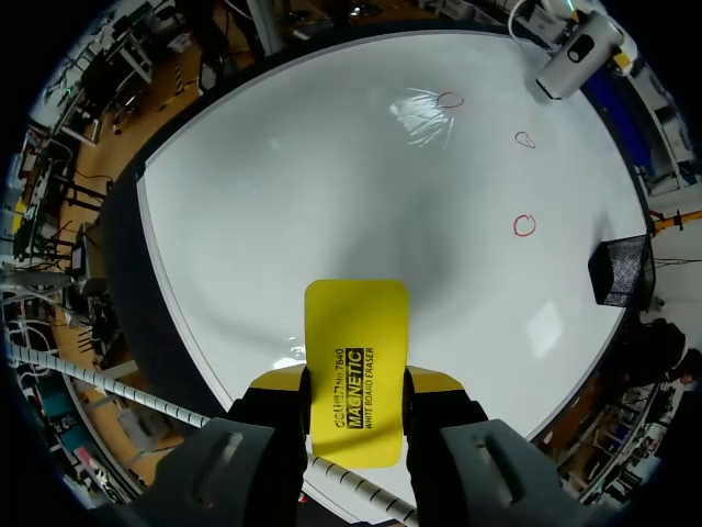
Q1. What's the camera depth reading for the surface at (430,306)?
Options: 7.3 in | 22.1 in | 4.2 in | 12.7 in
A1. 7.3 in

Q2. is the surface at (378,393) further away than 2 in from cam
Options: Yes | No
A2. Yes

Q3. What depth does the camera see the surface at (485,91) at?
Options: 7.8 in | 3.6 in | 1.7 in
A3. 7.8 in

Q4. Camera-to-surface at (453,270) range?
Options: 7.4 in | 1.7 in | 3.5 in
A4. 7.4 in

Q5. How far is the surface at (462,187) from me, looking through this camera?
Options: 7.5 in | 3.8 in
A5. 7.5 in

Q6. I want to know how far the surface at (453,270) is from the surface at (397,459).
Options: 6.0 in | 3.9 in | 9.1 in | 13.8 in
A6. 6.0 in

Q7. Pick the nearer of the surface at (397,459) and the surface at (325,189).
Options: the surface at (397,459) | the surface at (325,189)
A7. the surface at (397,459)

